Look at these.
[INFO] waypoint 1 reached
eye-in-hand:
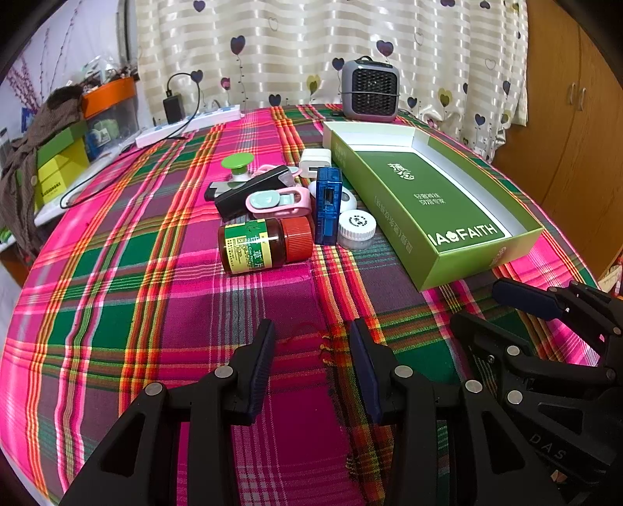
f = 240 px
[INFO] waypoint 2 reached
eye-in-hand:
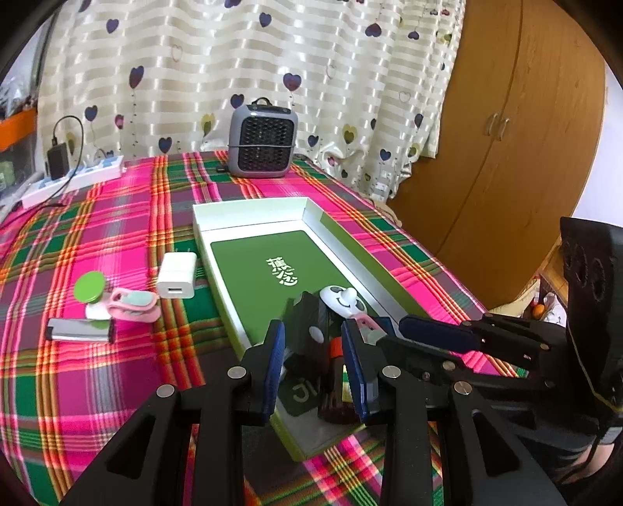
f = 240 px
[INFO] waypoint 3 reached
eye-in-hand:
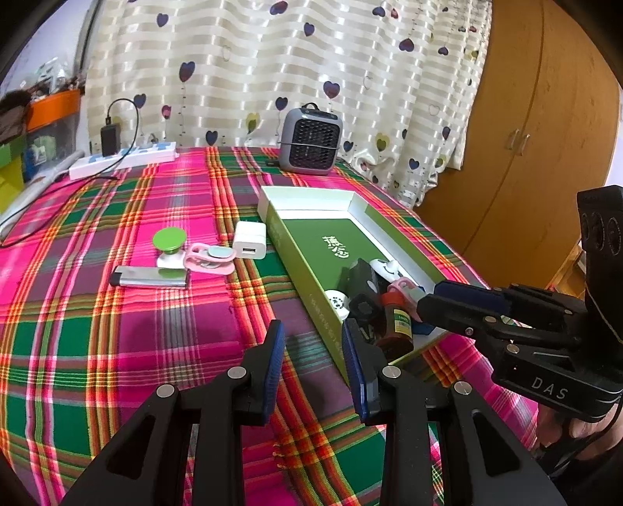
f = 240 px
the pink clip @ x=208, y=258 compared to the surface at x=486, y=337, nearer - the surface at x=486, y=337
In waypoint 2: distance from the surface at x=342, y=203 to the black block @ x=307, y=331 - 294 mm
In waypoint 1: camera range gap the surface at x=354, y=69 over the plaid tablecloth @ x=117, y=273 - 176 mm
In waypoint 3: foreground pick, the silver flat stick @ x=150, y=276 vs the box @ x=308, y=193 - the silver flat stick
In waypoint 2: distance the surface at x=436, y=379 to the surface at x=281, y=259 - 186 mm
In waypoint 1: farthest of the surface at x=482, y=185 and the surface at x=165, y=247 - the surface at x=482, y=185
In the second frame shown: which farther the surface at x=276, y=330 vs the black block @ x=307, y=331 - the black block @ x=307, y=331
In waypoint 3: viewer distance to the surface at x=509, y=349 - 74 mm
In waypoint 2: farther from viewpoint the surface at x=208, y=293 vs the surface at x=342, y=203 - the surface at x=342, y=203
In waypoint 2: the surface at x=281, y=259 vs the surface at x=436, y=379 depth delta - 147 mm
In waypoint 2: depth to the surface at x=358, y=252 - 243 mm
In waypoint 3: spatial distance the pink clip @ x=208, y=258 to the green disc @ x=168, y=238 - 43 mm
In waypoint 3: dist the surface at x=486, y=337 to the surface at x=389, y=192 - 1051 mm
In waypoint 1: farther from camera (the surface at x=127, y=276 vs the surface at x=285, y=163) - the surface at x=285, y=163
